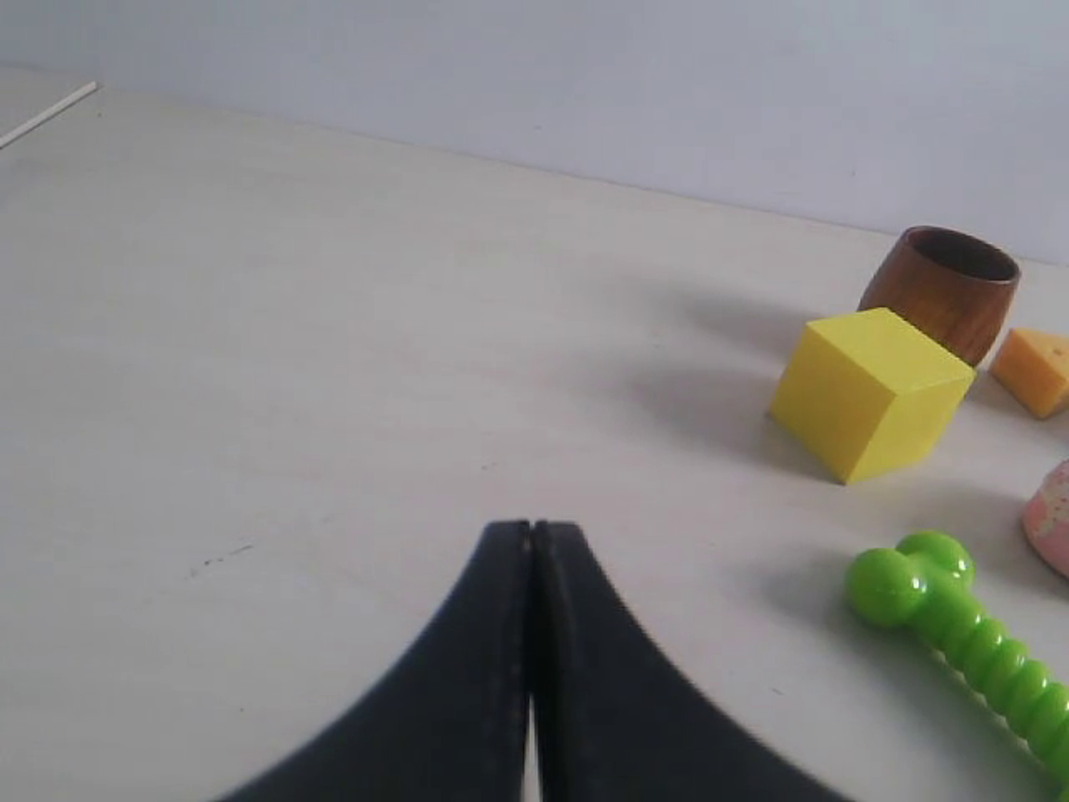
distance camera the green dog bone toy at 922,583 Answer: Looking through the camera, the green dog bone toy at 922,583 is about 32.1 centimetres away.
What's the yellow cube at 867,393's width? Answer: The yellow cube at 867,393 measures 8.4 centimetres across.
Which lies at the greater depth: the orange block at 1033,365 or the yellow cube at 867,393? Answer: Between the orange block at 1033,365 and the yellow cube at 867,393, the greater distance from the camera belongs to the orange block.
